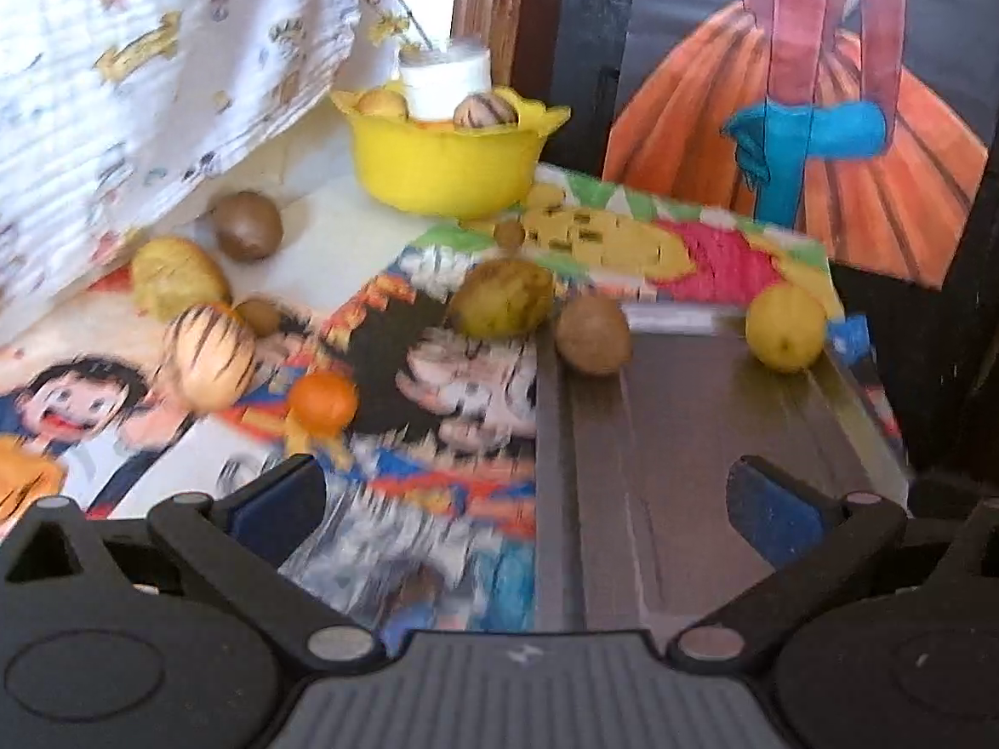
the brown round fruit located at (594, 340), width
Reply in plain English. It's about 4.4 cm across.
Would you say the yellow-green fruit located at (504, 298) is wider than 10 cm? No
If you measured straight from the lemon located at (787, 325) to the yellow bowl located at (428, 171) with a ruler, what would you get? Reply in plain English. They're about 30.7 cm apart.
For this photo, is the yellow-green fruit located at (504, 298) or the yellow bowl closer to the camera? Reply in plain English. The yellow-green fruit, I think.
